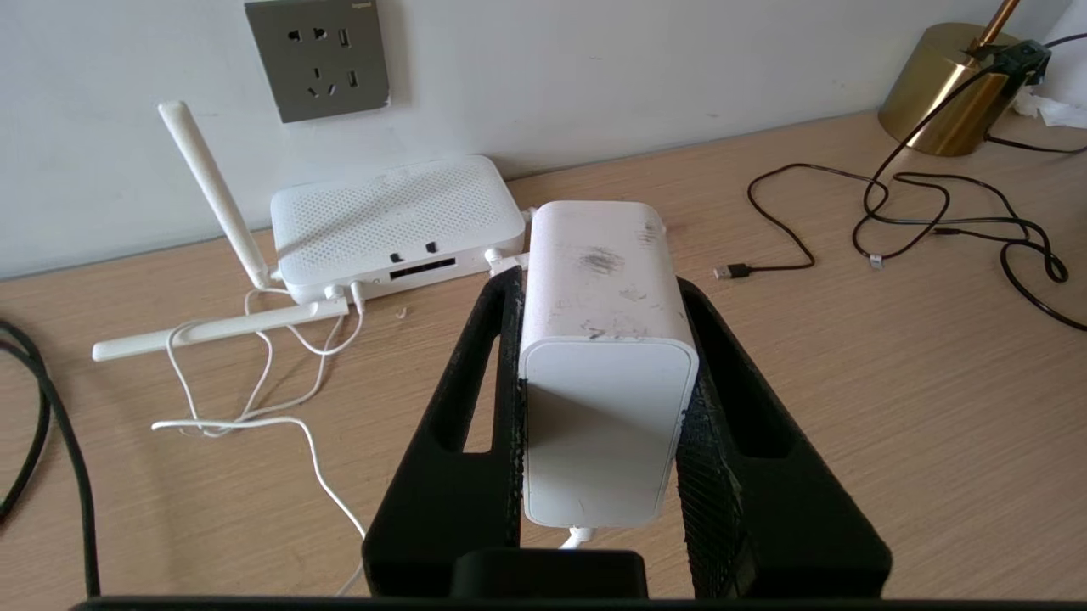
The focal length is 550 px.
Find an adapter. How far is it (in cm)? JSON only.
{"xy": [605, 356], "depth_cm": 9.1}
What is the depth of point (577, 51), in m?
0.475
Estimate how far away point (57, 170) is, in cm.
39.5
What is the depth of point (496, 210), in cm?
46.4
